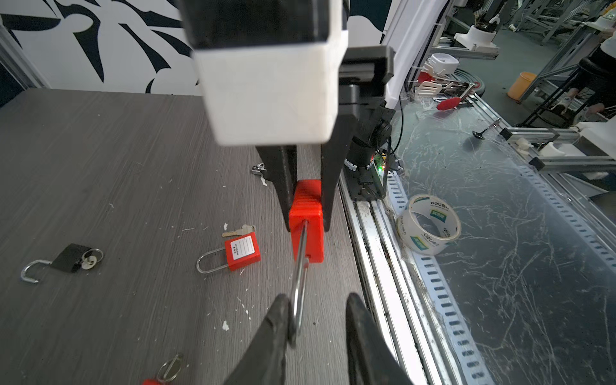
To line the tape roll up horizontally with the key at x=247, y=229 in the image, which way should it slide, right or left?
Left

Judged from the camera's view, is the sentence 'the tape roll is not on the gripper's right' true or false?
False

